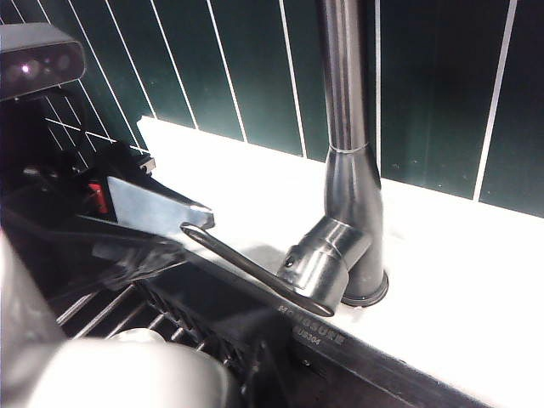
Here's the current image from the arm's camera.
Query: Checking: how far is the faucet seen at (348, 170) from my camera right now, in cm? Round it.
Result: 24 centimeters.
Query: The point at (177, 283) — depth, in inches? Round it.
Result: 14 inches.
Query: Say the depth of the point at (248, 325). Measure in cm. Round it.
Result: 31 centimeters.
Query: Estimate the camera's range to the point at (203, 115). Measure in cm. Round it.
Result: 42 centimeters.
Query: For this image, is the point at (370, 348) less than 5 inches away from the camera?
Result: No.
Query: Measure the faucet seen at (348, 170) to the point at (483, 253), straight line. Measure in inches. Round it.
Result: 6 inches.
